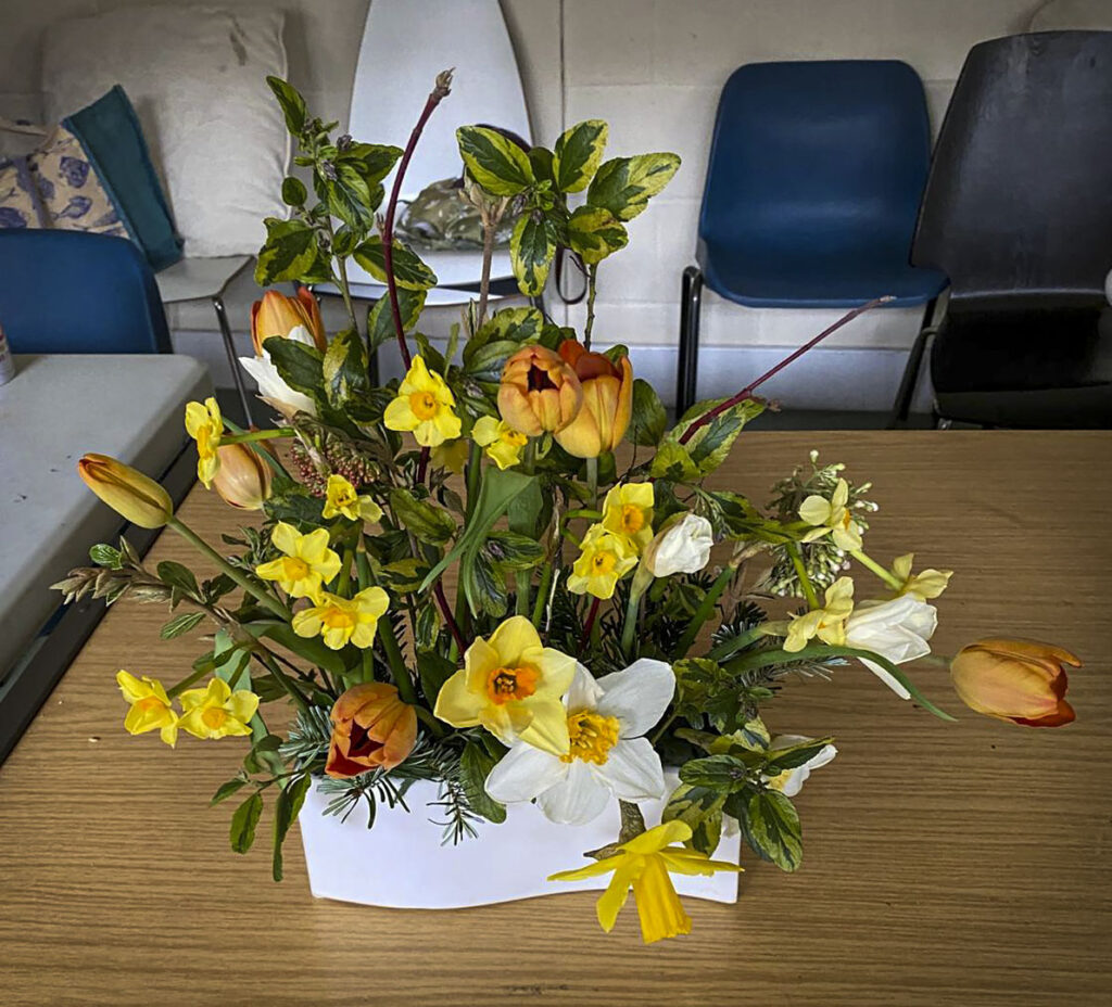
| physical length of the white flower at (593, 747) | 104 millimeters. |
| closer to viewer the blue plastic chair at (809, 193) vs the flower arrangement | The flower arrangement. |
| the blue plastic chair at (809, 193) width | 469 millimeters. |
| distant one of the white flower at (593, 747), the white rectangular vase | The white rectangular vase. |
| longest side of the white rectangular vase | 251 millimeters. |
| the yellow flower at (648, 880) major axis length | 89 millimeters. |
